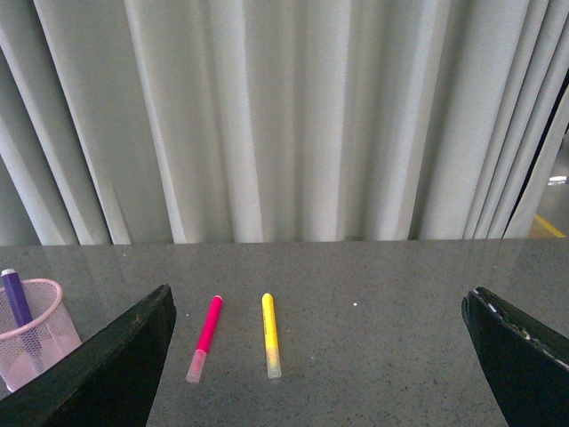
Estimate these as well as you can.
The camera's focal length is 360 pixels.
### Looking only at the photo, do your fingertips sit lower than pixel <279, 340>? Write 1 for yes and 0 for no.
0.

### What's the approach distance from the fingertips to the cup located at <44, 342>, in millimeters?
The cup located at <44, 342> lies ahead of the gripper tips, along the gripper axis, by 173 mm.

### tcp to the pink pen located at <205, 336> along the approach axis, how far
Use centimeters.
Along the tool axis, the pink pen located at <205, 336> sits beyond the tool tip by 23.7 cm.

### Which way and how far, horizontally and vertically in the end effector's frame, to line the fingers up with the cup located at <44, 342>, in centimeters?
To line the gripper up with the cup located at <44, 342> in its own frame, it should move 25.8 cm to the left and 22.5 cm down.

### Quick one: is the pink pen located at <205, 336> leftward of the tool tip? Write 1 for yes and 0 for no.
1

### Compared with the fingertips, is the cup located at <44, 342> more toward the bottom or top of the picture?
The cup located at <44, 342> is closer to the bottom edge than the fingertips.

